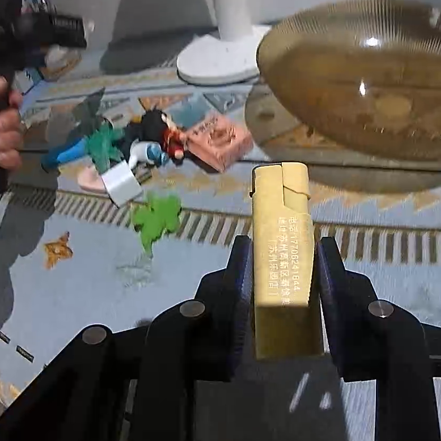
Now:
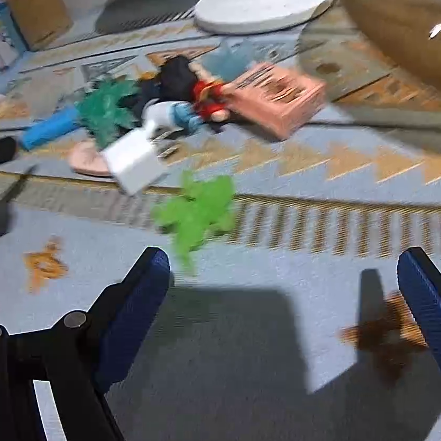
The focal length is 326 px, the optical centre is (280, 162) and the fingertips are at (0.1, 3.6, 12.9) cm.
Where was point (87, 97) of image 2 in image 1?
[91, 135]
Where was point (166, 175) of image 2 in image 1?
[141, 193]
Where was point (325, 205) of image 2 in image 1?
[237, 217]
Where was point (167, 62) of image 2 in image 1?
[148, 111]
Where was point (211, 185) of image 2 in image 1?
[165, 201]
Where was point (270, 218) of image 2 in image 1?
[202, 224]
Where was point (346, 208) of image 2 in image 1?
[250, 220]
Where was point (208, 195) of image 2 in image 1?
[163, 207]
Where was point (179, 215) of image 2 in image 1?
[144, 219]
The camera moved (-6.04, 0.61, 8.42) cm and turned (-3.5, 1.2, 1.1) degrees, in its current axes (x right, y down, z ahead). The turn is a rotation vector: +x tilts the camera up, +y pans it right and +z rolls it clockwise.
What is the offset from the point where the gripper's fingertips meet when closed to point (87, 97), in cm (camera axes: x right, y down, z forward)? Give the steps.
Same point in image 1: (91, 135)
Lens distortion: too large to triangulate
Depth ≈ 19.0 cm
Right of the camera ≈ -13.1 cm
Down from the camera ≈ -4.4 cm
From the fingertips = (right, down, depth) - fingertips = (-13.1, -4.4, 19.0) - (0.1, 3.6, 12.9) = (-13.2, -8.0, 6.1) cm
Between the fingers? no
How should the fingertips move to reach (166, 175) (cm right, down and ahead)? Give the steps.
Same point in image 1: (141, 193)
Lens distortion: too large to triangulate
Depth ≈ 19.3 cm
Right of the camera ≈ -7.1 cm
Down from the camera ≈ 0.8 cm
From the fingertips = (right, down, depth) - fingertips = (-7.1, 0.8, 19.3) - (0.1, 3.6, 12.9) = (-7.2, -2.8, 6.4) cm
Between the fingers? no
